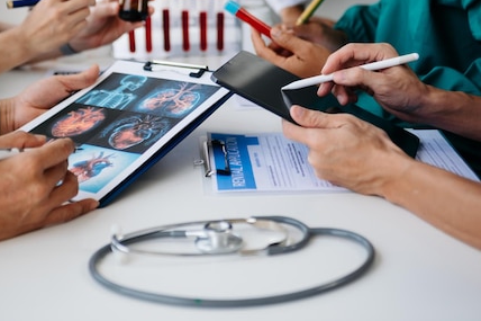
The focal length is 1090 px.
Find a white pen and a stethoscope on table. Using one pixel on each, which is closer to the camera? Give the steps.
White pen: pixel (365, 67), depth ≈ 127.7 cm
Stethoscope on table: pixel (228, 246), depth ≈ 106.5 cm
Comparison: 106.5 < 127.7
Closer: stethoscope on table
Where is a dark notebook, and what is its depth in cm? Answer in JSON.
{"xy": [279, 103], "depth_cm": 125.2}
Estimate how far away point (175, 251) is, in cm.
108.0
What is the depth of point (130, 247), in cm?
107.9
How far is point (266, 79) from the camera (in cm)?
129.2
